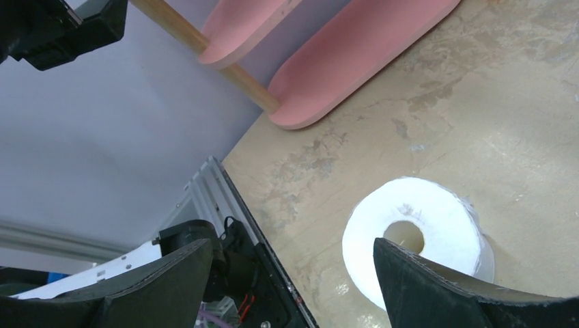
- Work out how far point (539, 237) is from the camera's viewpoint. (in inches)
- about 10.8 inches
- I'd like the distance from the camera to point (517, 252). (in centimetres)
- about 27.8 centimetres
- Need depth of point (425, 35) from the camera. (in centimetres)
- about 44.8 centimetres
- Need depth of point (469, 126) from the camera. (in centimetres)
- about 35.3 centimetres
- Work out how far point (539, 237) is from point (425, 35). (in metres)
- about 0.321 metres
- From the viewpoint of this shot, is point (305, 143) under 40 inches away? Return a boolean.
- true
